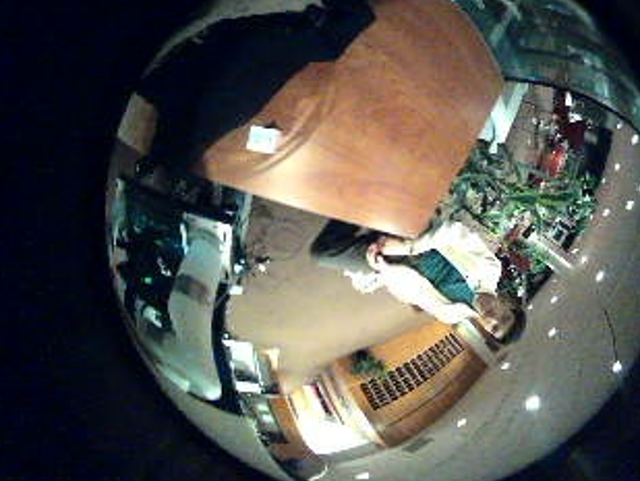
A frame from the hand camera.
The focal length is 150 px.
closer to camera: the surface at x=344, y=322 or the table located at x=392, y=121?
Between the surface at x=344, y=322 and the table located at x=392, y=121, the one closer to the camera is the table located at x=392, y=121.

